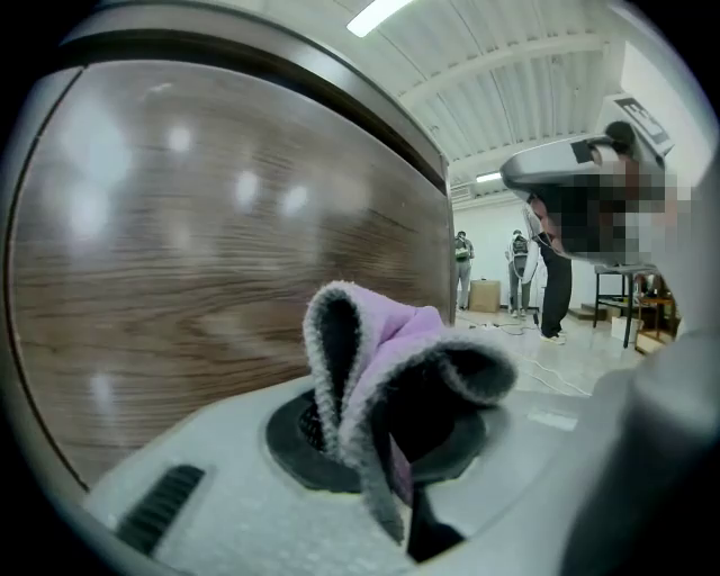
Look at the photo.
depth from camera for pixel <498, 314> 268.2 cm
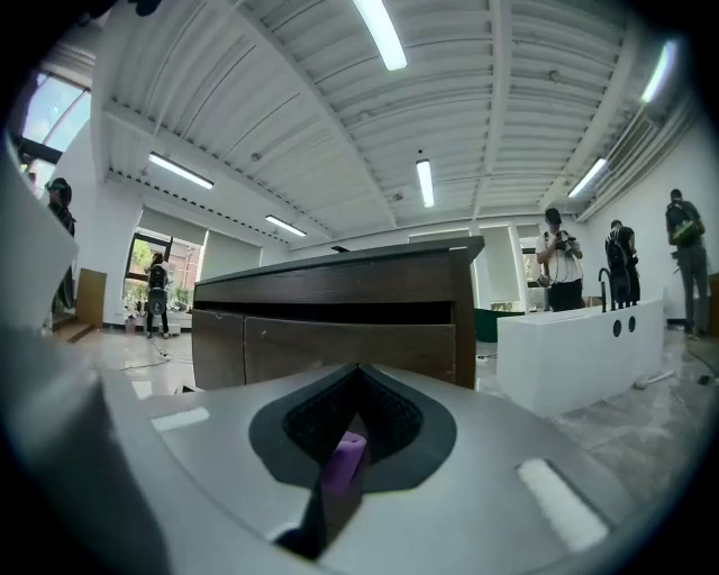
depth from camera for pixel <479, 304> 340.5 cm
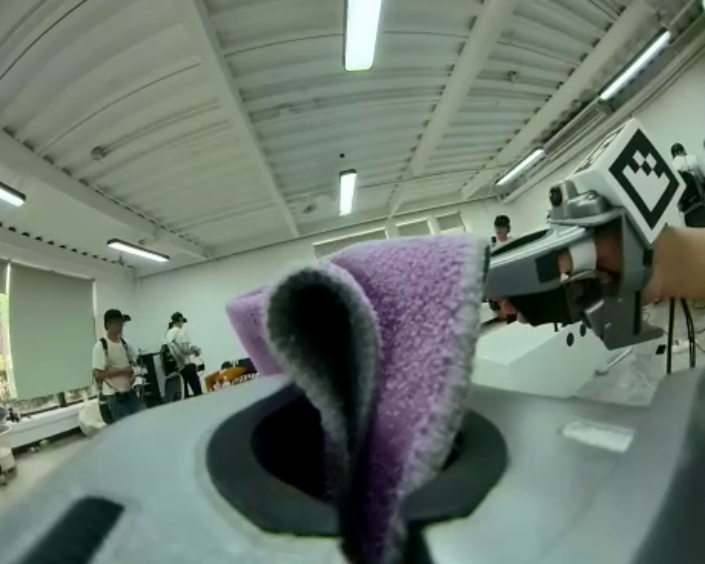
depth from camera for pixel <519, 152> 316.0 cm
